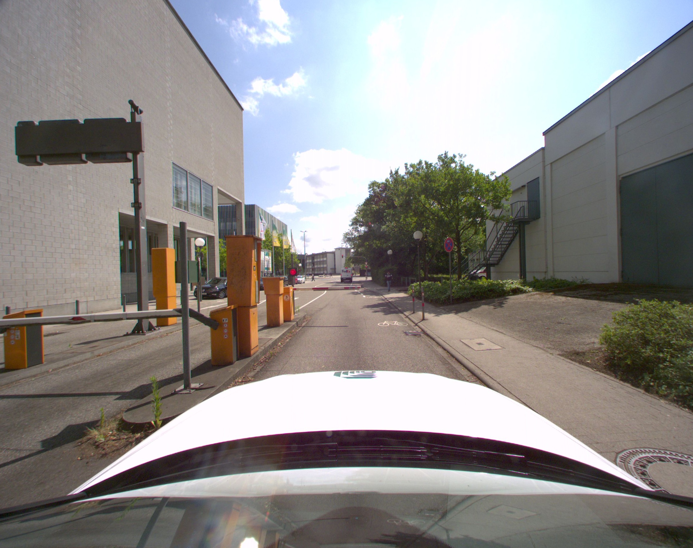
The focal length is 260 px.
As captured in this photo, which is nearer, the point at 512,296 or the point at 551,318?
the point at 551,318

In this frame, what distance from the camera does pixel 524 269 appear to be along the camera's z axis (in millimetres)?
15001

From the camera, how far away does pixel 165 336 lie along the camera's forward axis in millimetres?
6693

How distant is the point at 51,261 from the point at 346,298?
42.5 feet

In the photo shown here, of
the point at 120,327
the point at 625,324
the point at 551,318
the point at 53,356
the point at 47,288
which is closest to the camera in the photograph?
the point at 625,324

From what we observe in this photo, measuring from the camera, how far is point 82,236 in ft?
36.6

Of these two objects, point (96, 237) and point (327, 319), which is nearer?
point (327, 319)

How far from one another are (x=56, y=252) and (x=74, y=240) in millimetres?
895

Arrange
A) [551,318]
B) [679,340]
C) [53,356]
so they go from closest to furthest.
[679,340], [53,356], [551,318]

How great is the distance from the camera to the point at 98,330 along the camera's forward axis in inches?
322

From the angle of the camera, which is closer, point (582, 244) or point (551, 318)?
point (551, 318)

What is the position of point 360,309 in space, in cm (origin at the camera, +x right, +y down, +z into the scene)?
(36, 156, 1108)

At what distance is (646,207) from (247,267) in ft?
44.6

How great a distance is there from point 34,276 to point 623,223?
22.3 m

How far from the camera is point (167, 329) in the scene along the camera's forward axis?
6987 millimetres

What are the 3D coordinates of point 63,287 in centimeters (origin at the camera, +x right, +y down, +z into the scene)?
(-1152, 60, 1038)

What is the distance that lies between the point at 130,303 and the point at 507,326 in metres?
19.7

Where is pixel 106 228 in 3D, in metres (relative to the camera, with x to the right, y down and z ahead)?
(-11.56, -2.02, 12.25)

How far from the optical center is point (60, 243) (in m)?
10.3

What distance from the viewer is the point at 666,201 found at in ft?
28.8

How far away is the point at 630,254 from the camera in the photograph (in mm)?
9973

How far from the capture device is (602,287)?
938 centimetres

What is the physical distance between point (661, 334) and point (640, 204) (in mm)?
9767
